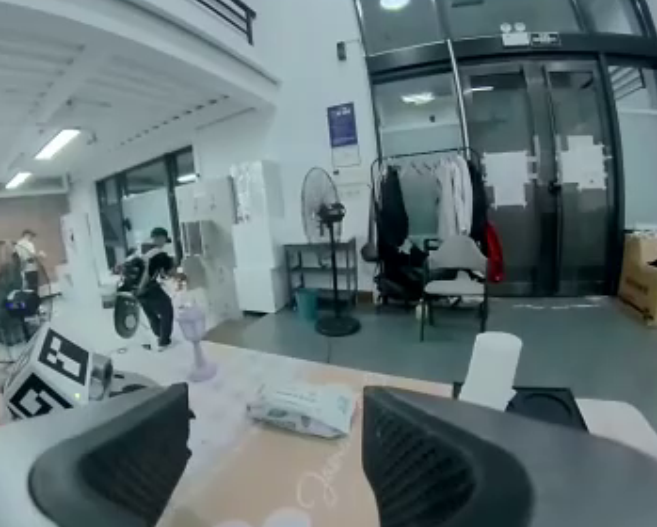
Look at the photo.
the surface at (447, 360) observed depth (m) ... 2.1
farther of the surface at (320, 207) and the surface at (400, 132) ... surface at (400, 132)
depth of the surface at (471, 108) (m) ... 2.8
